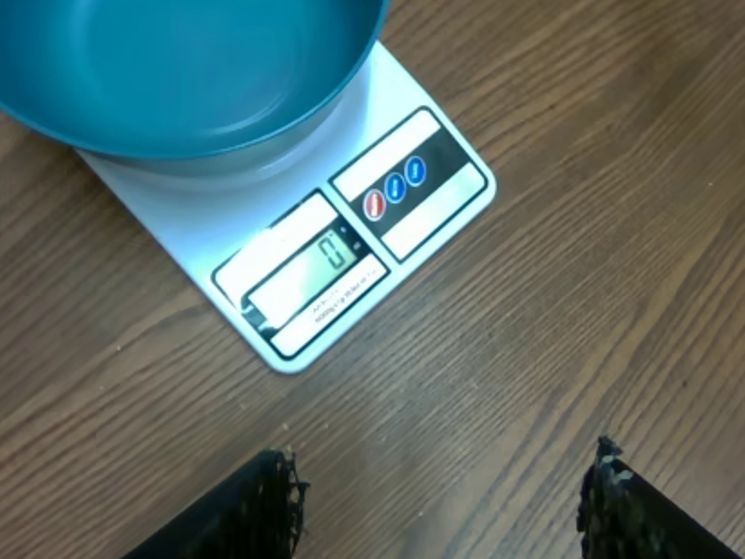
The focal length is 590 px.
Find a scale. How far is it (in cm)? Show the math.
Location: (296, 236)
Endpoints: (183, 270), (405, 70)
Size in pixels = sqrt((405 - 183)^2 + (270 - 70)^2) = 299 px
Actual size: about 15.1 cm
Depth = focal length * actual size / size in pixels = 590 * 15.1 / 299 = 29.8 cm
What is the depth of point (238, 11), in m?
0.28
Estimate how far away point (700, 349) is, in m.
0.34
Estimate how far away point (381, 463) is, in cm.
29.4
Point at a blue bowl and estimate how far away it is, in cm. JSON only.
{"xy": [160, 53], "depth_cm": 27.1}
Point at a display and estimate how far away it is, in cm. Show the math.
Location: (325, 258)
Endpoints: (261, 313), (345, 242)
Size in pixels = sqrt((345 - 261)^2 + (313 - 242)^2) = 110 px
Actual size: about 5.3 cm
Depth = focal length * actual size / size in pixels = 590 * 5.3 / 110 = 28.4 cm
